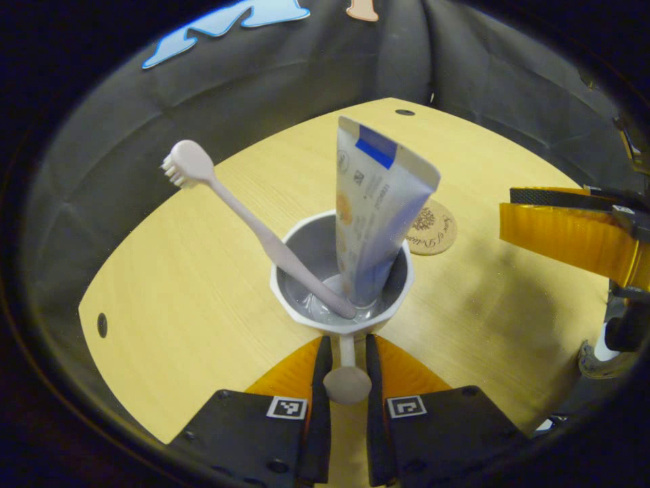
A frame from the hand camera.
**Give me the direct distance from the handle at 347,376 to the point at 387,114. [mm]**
592

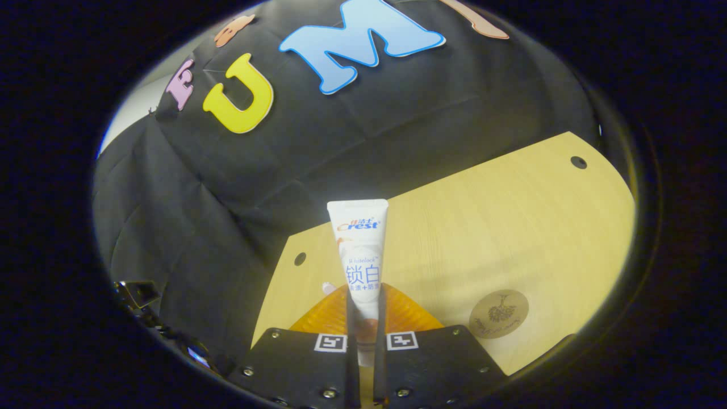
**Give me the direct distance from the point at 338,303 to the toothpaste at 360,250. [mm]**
44

